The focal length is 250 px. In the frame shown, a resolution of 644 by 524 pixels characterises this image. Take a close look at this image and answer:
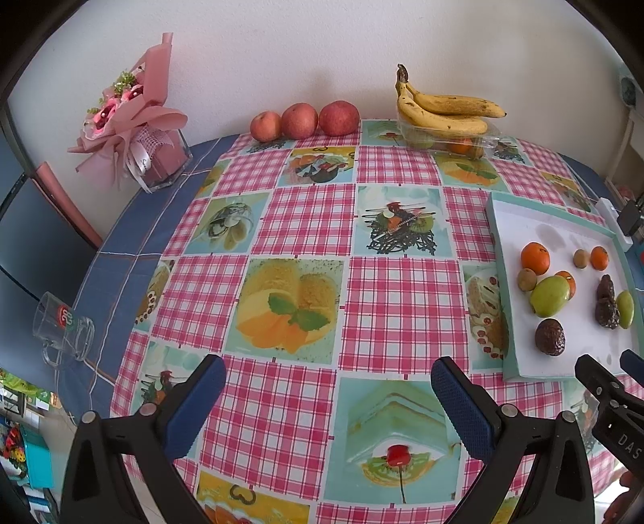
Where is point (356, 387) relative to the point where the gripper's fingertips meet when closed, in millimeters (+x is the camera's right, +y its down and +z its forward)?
(27, 56, 72)

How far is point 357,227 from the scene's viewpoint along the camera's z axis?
0.294 m

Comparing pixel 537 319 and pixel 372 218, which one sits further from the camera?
pixel 372 218

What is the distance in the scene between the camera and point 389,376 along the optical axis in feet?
0.667

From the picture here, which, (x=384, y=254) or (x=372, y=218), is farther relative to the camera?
(x=372, y=218)

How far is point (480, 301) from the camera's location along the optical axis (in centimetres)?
22.2

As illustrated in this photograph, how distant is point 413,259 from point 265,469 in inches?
10.18

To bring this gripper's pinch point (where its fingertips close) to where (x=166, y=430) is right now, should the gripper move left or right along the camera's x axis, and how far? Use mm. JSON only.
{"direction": "left", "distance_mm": 50}

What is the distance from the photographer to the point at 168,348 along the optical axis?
0.248 meters

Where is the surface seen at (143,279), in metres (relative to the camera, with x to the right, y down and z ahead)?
(-0.288, -0.007, 0.314)

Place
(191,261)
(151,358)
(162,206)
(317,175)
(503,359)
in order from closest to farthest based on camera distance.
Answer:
(503,359)
(151,358)
(191,261)
(317,175)
(162,206)

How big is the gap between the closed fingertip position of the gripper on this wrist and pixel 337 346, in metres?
0.097

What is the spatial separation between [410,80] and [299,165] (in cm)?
30.7

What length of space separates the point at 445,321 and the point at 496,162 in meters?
0.340

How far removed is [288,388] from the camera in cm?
21.0

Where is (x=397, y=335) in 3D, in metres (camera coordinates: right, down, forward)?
(0.067, 0.049, 0.221)

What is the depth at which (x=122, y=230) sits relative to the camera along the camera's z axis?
0.408 meters

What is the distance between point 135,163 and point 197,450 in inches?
19.10

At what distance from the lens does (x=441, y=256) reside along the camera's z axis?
25.5 cm

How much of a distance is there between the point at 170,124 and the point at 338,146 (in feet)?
1.018

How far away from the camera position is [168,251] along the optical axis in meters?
0.332

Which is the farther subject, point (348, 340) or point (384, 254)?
point (384, 254)

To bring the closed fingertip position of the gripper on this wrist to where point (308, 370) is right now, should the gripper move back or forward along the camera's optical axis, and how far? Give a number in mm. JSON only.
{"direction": "forward", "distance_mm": 86}

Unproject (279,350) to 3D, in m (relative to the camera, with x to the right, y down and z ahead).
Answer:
(-0.045, 0.064, 0.231)

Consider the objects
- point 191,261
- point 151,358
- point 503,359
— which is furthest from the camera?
point 191,261

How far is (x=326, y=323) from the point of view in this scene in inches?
9.39

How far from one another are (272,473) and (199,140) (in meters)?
0.740
